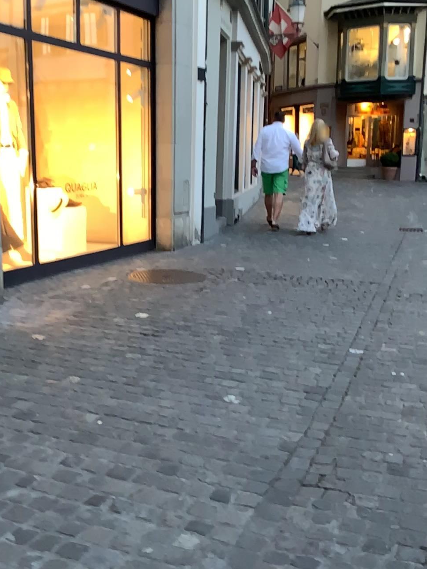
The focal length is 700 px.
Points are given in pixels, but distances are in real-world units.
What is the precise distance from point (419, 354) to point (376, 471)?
5.59ft

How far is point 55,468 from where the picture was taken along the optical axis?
9.55 feet

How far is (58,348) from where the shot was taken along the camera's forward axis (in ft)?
14.6

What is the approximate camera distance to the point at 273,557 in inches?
92.2

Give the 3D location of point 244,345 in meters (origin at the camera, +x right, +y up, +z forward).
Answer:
(0.20, -0.40, 4.70)

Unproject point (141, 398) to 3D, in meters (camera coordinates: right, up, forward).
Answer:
(-0.38, -0.60, 3.72)

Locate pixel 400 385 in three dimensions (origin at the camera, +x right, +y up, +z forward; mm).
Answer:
(1041, -561, 3961)

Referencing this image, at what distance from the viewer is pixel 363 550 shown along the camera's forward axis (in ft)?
7.75

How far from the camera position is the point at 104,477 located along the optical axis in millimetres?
2845

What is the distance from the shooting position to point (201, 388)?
12.8 feet

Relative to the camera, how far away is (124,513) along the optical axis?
2.58m

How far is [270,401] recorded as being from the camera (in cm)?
374

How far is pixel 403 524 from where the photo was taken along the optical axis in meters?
2.52
